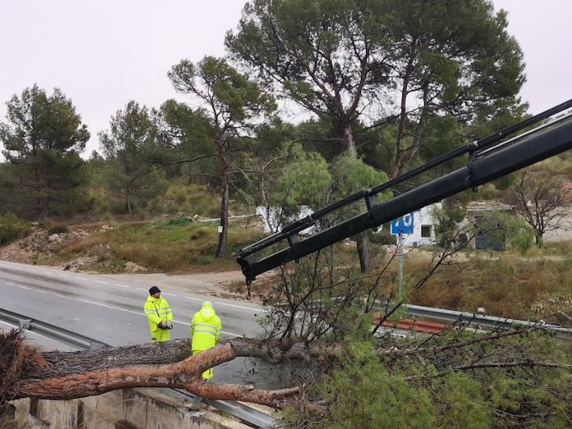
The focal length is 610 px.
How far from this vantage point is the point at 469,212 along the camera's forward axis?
2633 cm

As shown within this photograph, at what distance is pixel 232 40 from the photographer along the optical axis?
23.2m

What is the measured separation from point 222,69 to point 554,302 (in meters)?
17.2

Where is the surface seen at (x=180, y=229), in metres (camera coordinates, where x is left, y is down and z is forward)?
(5.68, 0.81, 33.33)

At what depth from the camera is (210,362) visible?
724 centimetres

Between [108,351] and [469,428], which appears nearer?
[469,428]

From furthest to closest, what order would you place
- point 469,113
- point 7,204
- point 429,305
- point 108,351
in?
point 7,204, point 469,113, point 429,305, point 108,351

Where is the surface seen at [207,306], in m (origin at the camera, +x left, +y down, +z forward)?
(1.00, 1.17, 7.82)

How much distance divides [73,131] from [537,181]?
2640 centimetres

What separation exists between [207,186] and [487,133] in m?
15.7

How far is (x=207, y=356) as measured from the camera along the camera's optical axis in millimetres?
7269

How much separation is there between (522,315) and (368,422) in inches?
256

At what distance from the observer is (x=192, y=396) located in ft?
23.7

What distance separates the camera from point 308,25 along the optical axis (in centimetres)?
2068

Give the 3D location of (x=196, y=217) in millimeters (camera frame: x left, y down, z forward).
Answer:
(5857, 198, 40377)

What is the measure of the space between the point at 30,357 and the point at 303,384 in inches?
136

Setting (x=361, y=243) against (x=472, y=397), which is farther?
(x=361, y=243)

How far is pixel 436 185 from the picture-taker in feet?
20.1

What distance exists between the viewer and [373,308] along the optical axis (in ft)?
25.2

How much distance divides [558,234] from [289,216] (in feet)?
76.9

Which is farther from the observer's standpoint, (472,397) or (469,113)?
(469,113)

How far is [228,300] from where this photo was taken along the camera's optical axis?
17.8 meters

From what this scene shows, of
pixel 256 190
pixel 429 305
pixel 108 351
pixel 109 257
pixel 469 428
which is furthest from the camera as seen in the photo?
pixel 109 257
